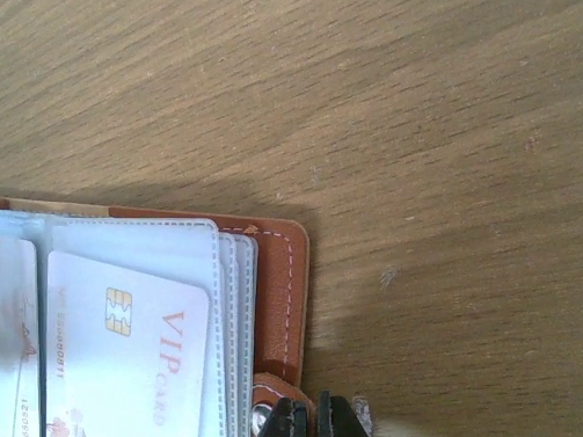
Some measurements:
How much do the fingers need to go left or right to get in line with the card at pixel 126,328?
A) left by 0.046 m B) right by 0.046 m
A
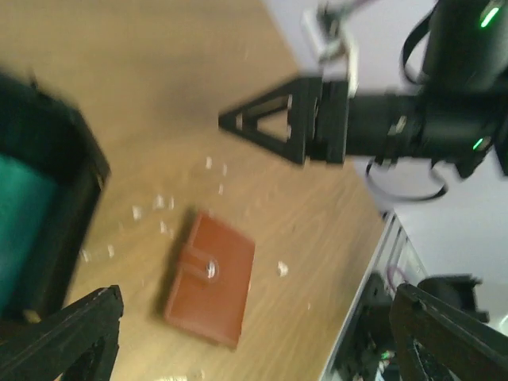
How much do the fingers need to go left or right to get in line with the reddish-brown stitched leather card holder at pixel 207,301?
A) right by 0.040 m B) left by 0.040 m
B
